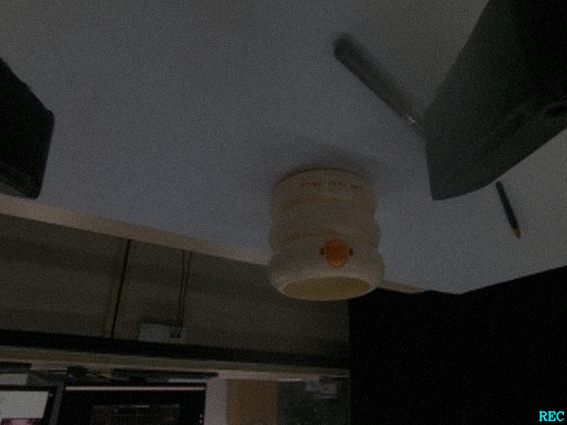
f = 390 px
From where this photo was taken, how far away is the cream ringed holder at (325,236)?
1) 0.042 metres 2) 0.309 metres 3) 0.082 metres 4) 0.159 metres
2
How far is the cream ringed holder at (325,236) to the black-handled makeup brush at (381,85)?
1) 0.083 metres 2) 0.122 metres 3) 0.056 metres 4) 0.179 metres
2
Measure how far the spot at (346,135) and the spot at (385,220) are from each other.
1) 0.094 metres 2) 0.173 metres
2
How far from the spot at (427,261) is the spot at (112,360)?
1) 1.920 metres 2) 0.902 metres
2
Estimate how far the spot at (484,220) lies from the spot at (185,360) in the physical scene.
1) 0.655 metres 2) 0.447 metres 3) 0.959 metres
3
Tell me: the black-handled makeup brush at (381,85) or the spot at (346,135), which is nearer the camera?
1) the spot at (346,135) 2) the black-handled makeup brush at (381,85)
2
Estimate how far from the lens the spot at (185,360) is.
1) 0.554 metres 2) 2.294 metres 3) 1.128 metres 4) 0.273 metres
3
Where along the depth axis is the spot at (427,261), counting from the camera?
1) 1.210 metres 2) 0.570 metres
2
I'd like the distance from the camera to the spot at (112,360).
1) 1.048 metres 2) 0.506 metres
1
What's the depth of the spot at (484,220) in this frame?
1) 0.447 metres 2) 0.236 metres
1
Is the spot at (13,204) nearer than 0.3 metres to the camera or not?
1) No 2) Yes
1
